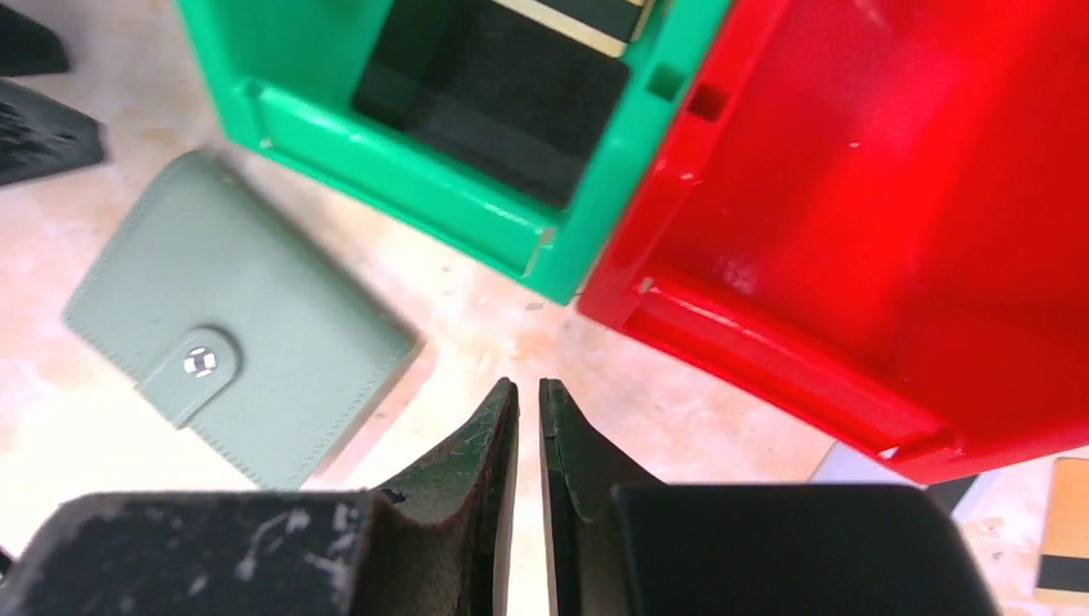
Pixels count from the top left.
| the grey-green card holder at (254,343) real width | 10.4 centimetres |
